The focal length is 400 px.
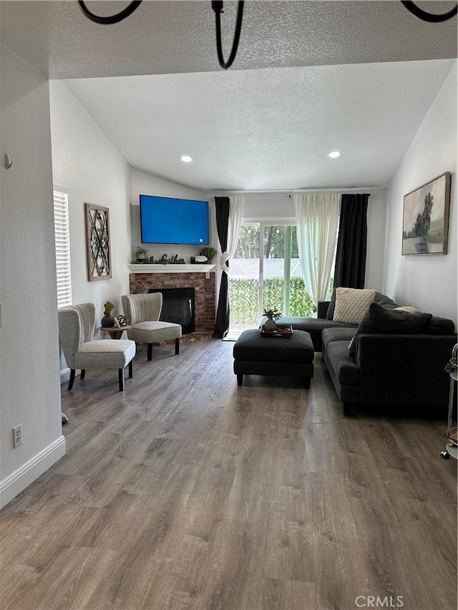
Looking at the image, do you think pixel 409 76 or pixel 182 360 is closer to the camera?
pixel 409 76

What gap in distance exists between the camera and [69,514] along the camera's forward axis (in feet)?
6.86

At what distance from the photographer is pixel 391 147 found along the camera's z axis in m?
5.11

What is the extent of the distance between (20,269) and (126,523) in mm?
1481

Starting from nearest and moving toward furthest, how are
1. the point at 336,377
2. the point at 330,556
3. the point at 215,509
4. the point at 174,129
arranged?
the point at 330,556 → the point at 215,509 → the point at 336,377 → the point at 174,129

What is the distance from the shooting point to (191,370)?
15.9 feet

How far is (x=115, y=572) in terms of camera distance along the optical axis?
1701 millimetres

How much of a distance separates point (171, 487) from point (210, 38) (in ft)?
7.93

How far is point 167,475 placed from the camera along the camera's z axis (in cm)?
246

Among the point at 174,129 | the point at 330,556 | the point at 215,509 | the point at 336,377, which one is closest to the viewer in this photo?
the point at 330,556

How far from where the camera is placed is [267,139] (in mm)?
5000

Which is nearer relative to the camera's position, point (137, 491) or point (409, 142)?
point (137, 491)

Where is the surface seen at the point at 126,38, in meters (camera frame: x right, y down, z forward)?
(-0.50, -1.31, 1.95)

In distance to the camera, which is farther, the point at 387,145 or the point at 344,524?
the point at 387,145

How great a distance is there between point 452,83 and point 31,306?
3934mm

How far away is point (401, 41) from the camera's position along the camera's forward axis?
77.6 inches

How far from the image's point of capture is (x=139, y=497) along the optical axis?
88.0 inches

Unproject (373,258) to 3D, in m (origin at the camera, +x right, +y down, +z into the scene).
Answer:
(2.37, -0.76, 6.52)

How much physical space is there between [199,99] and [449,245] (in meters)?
2.89

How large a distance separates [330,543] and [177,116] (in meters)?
4.36

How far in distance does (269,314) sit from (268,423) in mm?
1529

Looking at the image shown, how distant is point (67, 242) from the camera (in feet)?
14.3

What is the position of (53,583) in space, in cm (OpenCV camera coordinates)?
(-73, 115, 165)
